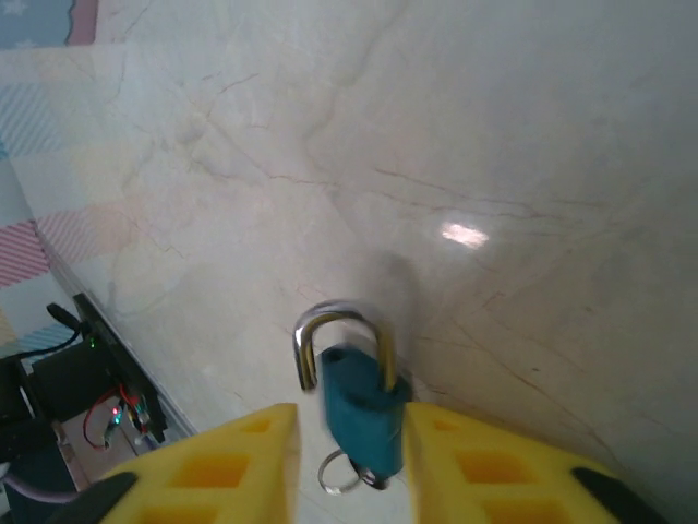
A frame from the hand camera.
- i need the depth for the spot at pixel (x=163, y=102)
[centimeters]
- Looks like 13.8 centimeters.
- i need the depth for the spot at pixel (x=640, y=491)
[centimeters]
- Looks like 6.5 centimeters.
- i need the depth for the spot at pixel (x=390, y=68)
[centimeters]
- Looks like 7.0 centimeters.
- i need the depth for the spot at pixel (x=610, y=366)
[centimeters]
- Looks like 6.2 centimeters.
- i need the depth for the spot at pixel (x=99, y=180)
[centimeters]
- Looks like 23.5 centimeters.
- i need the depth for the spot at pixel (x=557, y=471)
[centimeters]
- Looks like 6.3 centimeters.
